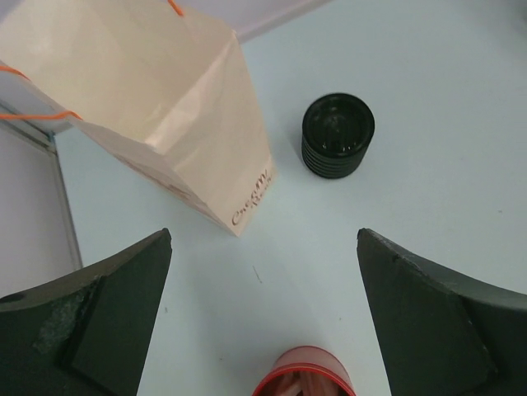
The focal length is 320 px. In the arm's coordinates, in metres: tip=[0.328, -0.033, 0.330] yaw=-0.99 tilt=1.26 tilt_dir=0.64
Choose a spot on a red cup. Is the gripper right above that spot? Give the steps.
Red cup: pixel (311, 359)
Spot straight below the gripper: (307, 295)
Error right in the picture ≈ 0.007 m
Error up in the picture ≈ -0.068 m
Picture right, in the arm's axes = (cos(yaw), sin(yaw)) = (cos(-0.99), sin(-0.99)) = (0.549, -0.836)
Picture up, in the arm's axes = (-sin(yaw), cos(yaw)) = (0.836, 0.549)
Move = error right × picture right + error up × picture up = 0.007 × (0.549, -0.836) + (-0.068) × (0.836, 0.549) = (-0.053, -0.043) m
Target = tip + move = (0.328, -0.033) + (-0.053, -0.043) = (0.275, -0.076) m
Length of the move = √((-0.053)² + (-0.043)²) = 0.068 m
Lined up (within 0.02 m)? 0.068 ≥ 0.02, so no
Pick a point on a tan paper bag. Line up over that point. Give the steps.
Tan paper bag: pixel (154, 78)
Spot straight below the gripper: (307, 295)
Error right in the picture ≈ -0.175 m
Error up in the picture ≈ 0.263 m
Picture right, in the arm's axes = (cos(yaw), sin(yaw)) = (cos(-0.99), sin(-0.99)) = (0.549, -0.836)
Picture up, in the arm's axes = (-sin(yaw), cos(yaw)) = (0.836, 0.549)
Move = error right × picture right + error up × picture up = -0.175 × (0.549, -0.836) + 0.263 × (0.836, 0.549) = (0.124, 0.291) m
Target = tip + move = (0.328, -0.033) + (0.124, 0.291) = (0.452, 0.258) m
Length of the move = √(0.124² + 0.291²) = 0.316 m
Lined up before the move (within 0.02 m)? 0.316 ≥ 0.02, so no
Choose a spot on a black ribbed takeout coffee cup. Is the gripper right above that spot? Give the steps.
Black ribbed takeout coffee cup: pixel (339, 123)
Spot straight below the gripper: (307, 295)
Error right in the picture ≈ 0.058 m
Error up in the picture ≈ 0.211 m
Picture right, in the arm's axes = (cos(yaw), sin(yaw)) = (cos(-0.99), sin(-0.99)) = (0.549, -0.836)
Picture up, in the arm's axes = (-sin(yaw), cos(yaw)) = (0.836, 0.549)
Move = error right × picture right + error up × picture up = 0.058 × (0.549, -0.836) + 0.211 × (0.836, 0.549) = (0.208, 0.067) m
Target = tip + move = (0.328, -0.033) + (0.208, 0.067) = (0.536, 0.034) m
Length of the move = √(0.208² + 0.067²) = 0.219 m
Lined up (within 0.02 m)? 0.219 ≥ 0.02, so no
